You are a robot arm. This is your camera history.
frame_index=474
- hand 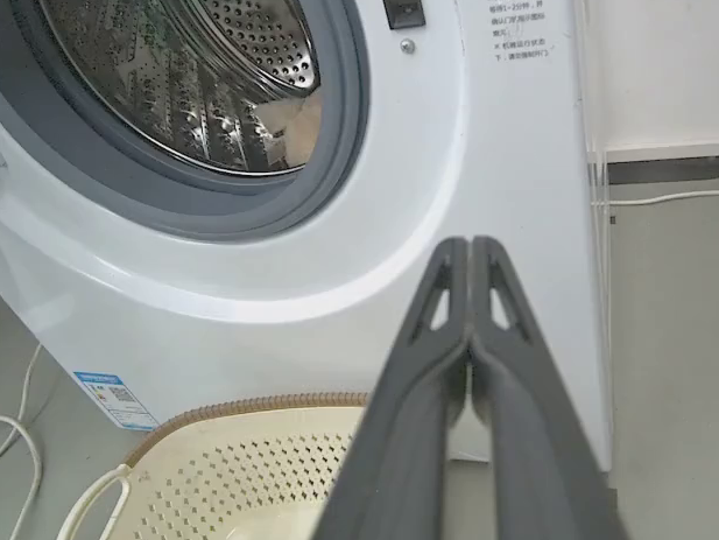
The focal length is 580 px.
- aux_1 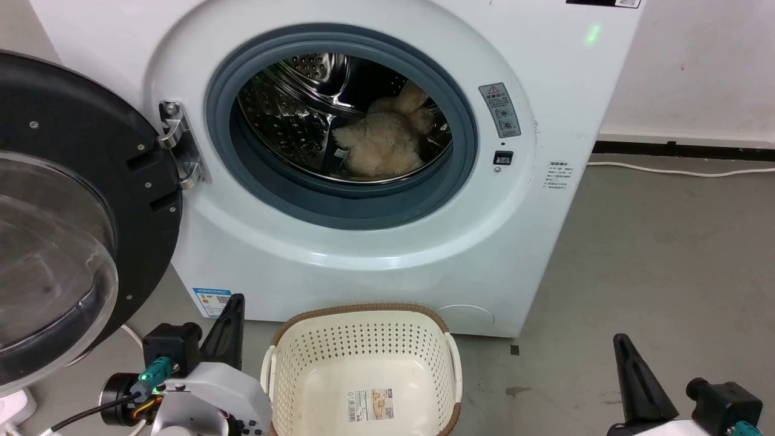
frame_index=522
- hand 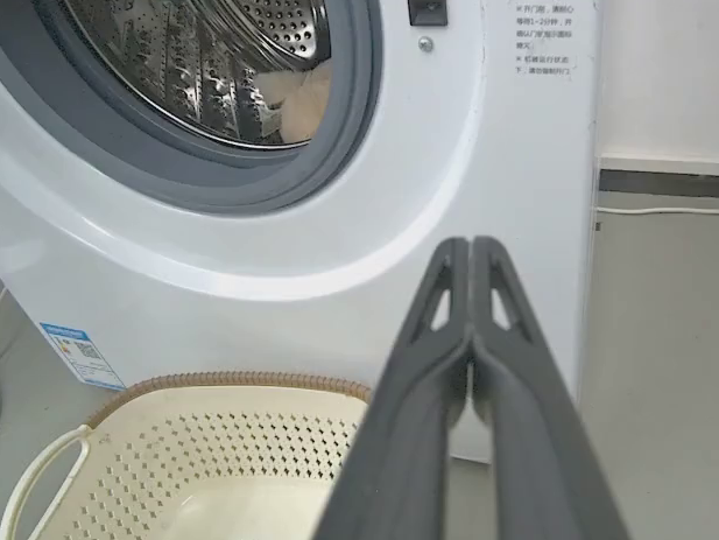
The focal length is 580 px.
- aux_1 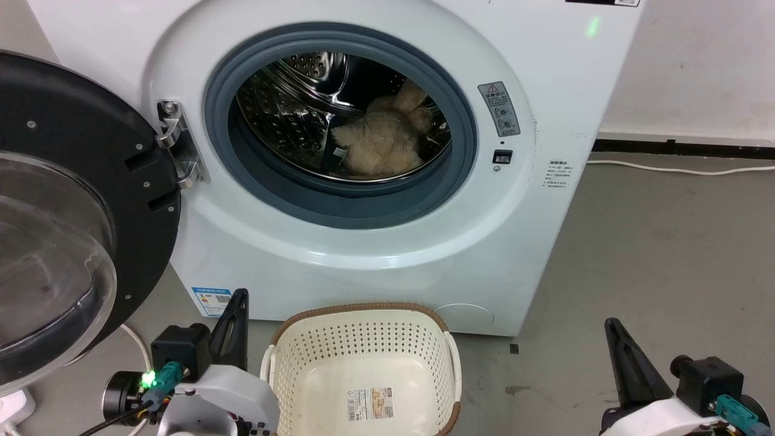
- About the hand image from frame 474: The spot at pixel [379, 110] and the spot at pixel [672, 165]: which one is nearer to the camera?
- The spot at pixel [379, 110]
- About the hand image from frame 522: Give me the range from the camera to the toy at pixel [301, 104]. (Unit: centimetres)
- 59 cm
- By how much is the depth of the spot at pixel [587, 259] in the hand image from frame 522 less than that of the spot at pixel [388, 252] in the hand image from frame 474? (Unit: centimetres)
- 9 cm
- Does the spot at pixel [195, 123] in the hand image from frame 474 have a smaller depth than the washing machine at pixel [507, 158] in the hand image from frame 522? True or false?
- False
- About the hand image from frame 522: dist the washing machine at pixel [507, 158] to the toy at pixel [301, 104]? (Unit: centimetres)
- 31 cm
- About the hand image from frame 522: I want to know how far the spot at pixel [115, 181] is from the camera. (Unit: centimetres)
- 53 cm
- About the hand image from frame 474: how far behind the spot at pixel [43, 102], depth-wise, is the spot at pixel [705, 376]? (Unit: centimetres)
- 9 cm
